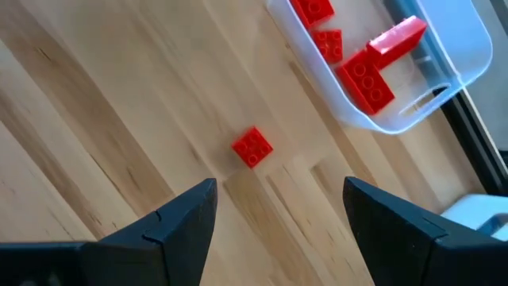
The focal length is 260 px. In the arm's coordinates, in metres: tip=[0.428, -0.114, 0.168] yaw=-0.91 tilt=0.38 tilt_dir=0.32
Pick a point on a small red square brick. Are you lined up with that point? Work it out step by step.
Small red square brick: at (253, 148)
Going straight down, the gripper lands at: (249, 162)
Offset right in the image: about 0.005 m
Offset up in the image: about 0.014 m
Image right, in the arm's axes = (cos(yaw), sin(yaw)) = (cos(-0.91), sin(-0.91)) = (0.614, -0.790)
Image up, in the arm's axes = (-sin(yaw), cos(yaw)) = (0.790, 0.614)
Move = offset right * image right + offset up * image up = 0.005 * (0.614, -0.790) + 0.014 * (0.790, 0.614) = (0.014, 0.005) m
Target = tip + move = (0.428, -0.114) + (0.014, 0.005) = (0.442, -0.109) m
Length of the move = sqrt(0.014^2 + 0.005^2) = 0.015 m
Lined up (within 0.02 m)? 0.015 < 0.02, so yes
